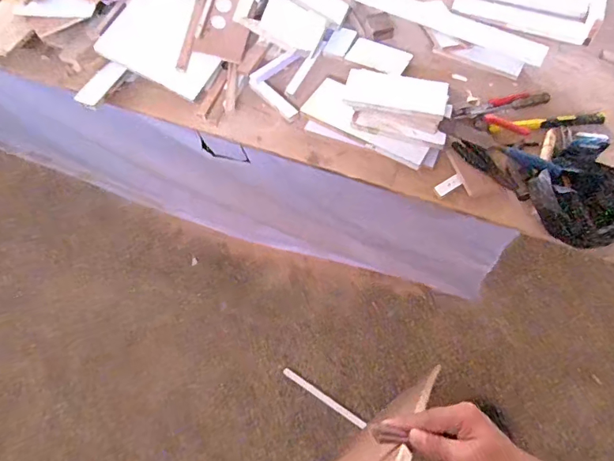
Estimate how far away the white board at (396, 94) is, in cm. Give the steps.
Edges: (345, 86), (448, 103)
Actual size ≈ 21.3 cm
Apparent size = √((448 - 345)² + (103 - 86)²) = 104 px
Focal length ≈ 460 px
Depth = focal length · actual size / apparent size = 460 · 21.3 / 104 = 94.2 cm
